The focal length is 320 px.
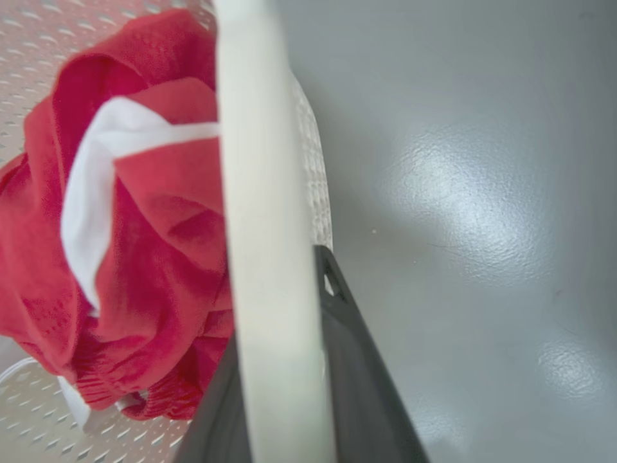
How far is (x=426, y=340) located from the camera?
21.3 cm

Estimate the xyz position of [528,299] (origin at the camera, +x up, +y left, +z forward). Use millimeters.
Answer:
(-40, -130, 192)

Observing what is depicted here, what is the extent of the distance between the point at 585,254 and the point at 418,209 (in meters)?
0.092

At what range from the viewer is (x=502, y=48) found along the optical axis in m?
0.167

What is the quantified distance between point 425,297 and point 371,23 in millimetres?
167

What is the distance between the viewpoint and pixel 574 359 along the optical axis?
19.4 cm

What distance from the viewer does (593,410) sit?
197mm

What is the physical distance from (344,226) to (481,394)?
143mm

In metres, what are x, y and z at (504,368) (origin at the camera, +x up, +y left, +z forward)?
(-0.086, -0.123, 0.205)

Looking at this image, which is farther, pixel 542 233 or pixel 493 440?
pixel 493 440

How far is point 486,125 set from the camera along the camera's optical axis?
17.7 cm

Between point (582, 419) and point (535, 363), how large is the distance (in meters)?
0.049

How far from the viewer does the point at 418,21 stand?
0.173 m

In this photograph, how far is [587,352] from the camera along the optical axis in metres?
0.191

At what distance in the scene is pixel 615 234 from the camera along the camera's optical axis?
0.174 metres

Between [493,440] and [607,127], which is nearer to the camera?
[607,127]

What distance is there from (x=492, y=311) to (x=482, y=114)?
0.381 ft

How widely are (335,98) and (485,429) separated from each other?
9.42 inches

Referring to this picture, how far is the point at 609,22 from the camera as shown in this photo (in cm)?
15.4

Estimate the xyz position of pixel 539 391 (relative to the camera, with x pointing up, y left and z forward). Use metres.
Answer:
(-0.100, -0.145, 0.203)
